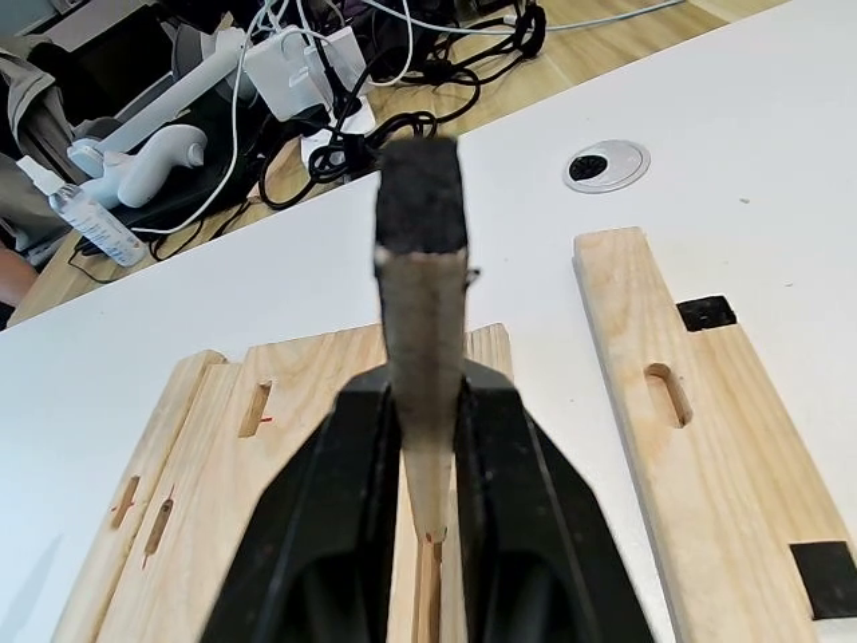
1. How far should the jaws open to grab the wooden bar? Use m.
0.013 m
